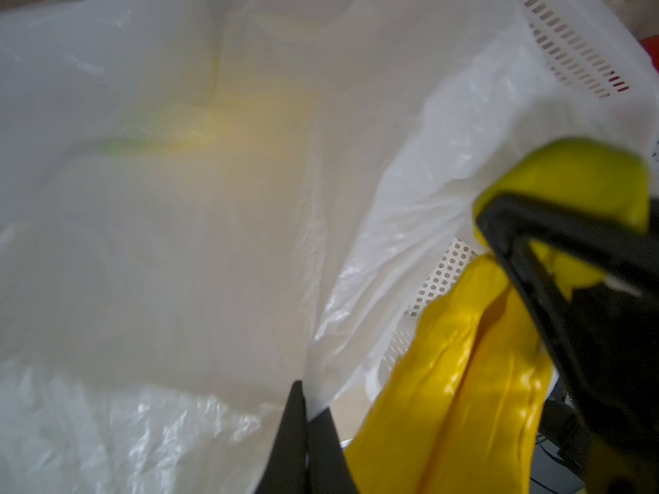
Query: How far away from the viewer does the surface at [573, 345] sit? In cm, please. Leave out the unit.
Result: 9.4
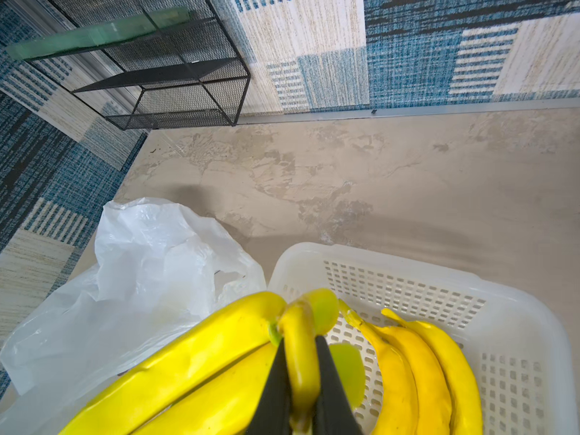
Query: How far away from the viewer does the surface at [424, 202] sit? In cm, please. Leave out the unit.
Result: 37.1
